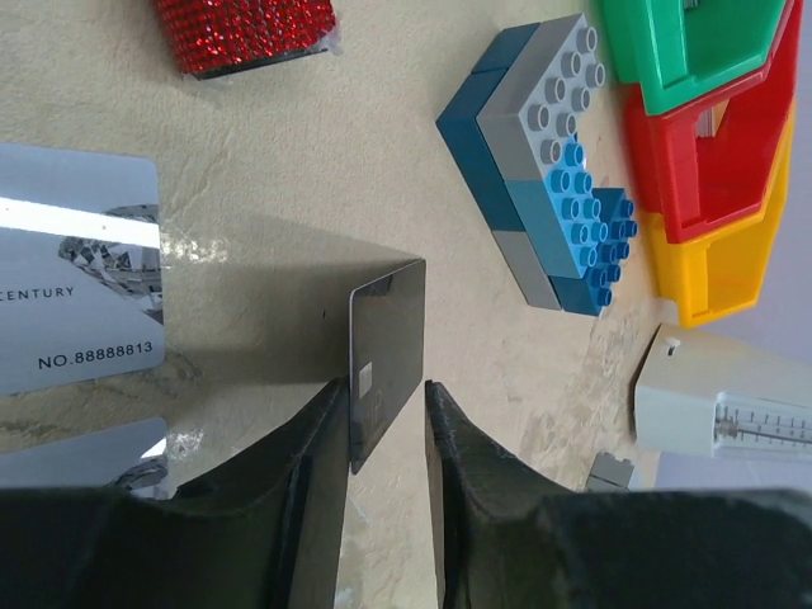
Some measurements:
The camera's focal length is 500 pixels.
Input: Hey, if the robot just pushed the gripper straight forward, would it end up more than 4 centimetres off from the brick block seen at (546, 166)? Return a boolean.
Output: true
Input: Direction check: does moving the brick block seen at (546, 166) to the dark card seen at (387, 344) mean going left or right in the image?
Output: left
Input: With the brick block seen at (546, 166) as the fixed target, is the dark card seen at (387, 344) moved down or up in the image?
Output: up
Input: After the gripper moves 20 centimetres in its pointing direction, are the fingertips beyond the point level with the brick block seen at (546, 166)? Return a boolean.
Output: true
